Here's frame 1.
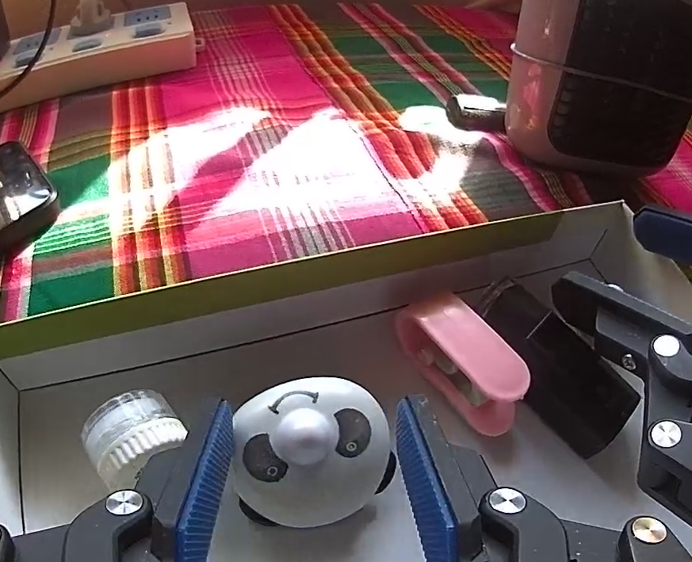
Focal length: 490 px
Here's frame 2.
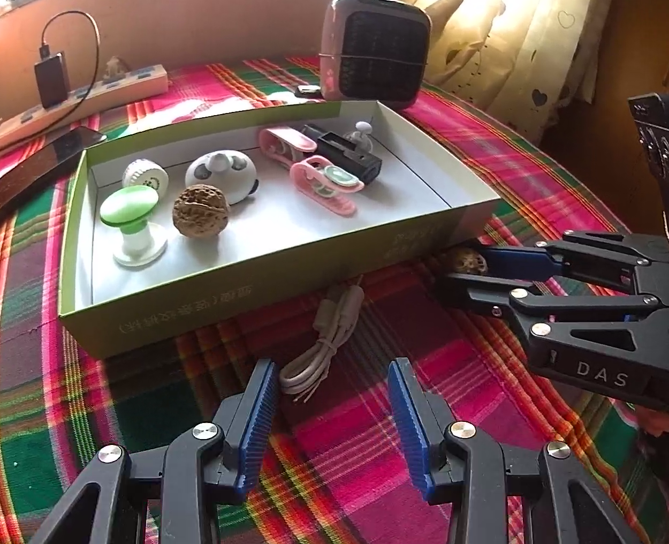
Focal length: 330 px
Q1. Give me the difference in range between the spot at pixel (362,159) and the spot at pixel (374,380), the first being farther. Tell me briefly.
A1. 3.1 inches, approximately.

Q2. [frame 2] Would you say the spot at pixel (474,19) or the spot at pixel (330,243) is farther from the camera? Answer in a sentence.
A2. The spot at pixel (474,19) is further.

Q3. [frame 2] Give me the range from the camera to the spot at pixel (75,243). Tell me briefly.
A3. About 5.0 inches.

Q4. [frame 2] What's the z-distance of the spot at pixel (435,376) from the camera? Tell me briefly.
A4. About 5.6 inches from the camera.

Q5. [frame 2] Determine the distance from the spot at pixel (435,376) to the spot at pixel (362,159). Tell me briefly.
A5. Approximately 5.8 inches.

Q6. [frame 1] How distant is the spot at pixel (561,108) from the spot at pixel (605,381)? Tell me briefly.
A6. Around 5.5 inches.

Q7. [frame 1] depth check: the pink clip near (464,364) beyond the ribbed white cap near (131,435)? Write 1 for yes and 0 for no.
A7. 1

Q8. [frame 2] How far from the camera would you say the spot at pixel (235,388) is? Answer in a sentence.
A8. The camera is 4.9 inches from the spot at pixel (235,388).

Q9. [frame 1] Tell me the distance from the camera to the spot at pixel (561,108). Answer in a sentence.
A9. I'd say 8.4 inches.

